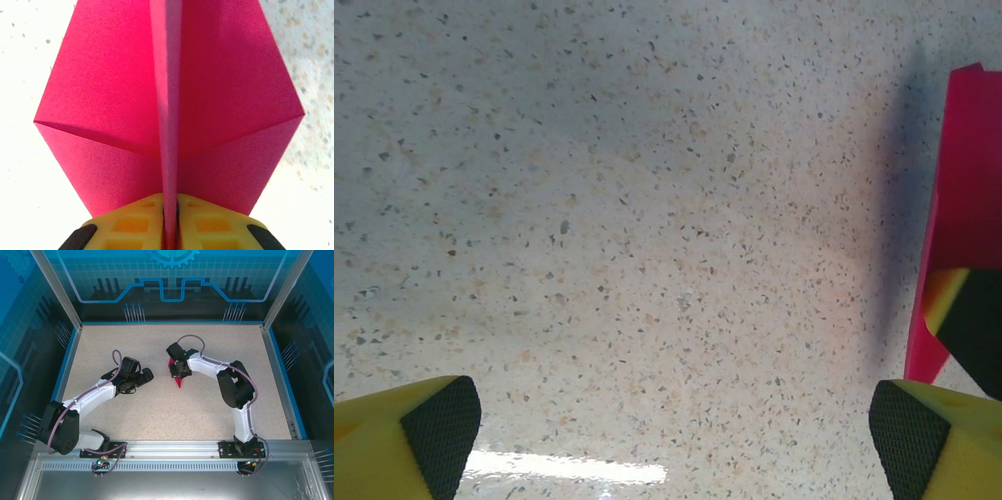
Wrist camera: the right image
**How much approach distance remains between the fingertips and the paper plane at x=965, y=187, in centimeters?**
About 13.6 cm.

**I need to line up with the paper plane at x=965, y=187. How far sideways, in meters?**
Right: 0.151 m.

